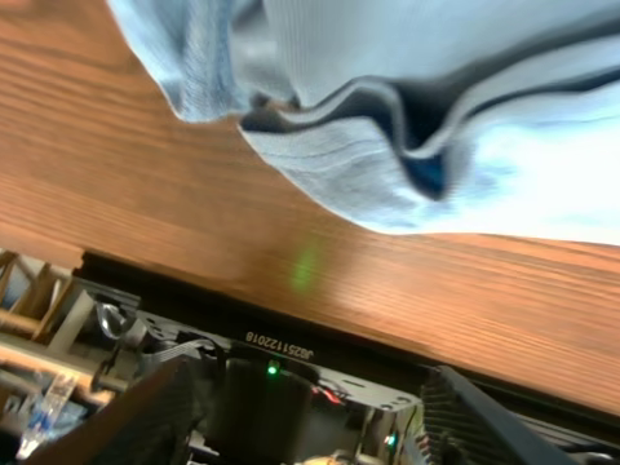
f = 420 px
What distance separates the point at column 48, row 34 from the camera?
12.9 cm
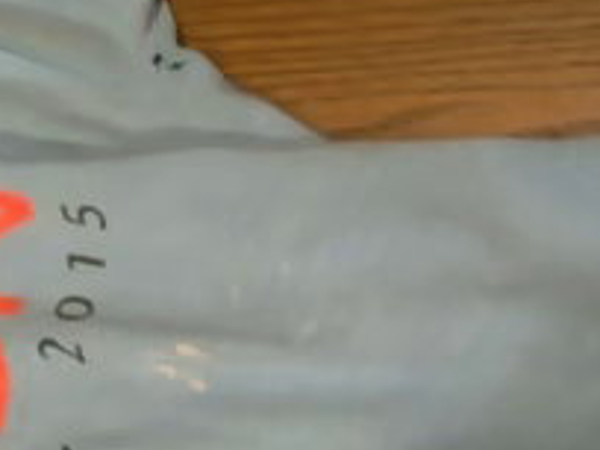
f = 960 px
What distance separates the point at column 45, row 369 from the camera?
29.4 cm
